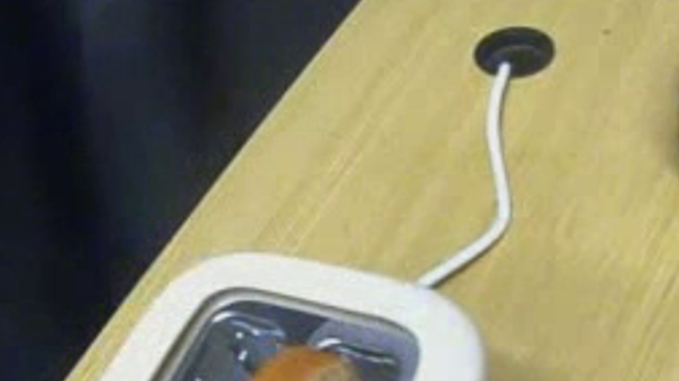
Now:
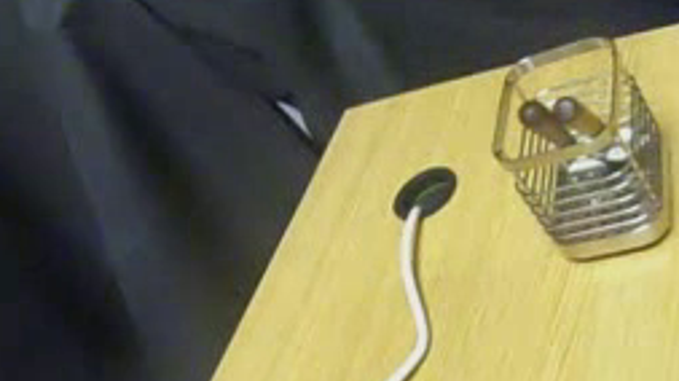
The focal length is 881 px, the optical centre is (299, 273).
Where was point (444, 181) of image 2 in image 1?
[537, 45]
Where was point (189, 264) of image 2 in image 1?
[169, 33]
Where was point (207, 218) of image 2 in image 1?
out of view
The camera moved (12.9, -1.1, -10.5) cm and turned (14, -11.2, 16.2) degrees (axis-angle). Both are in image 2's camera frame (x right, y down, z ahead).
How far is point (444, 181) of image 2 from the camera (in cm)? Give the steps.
In image 1: (537, 45)
Lens distortion: too large to triangulate
Depth by eye ≈ 67.1 cm
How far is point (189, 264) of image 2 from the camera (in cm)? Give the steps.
In image 1: (169, 33)
Lens distortion: too large to triangulate
Depth by eye ≈ 108.0 cm
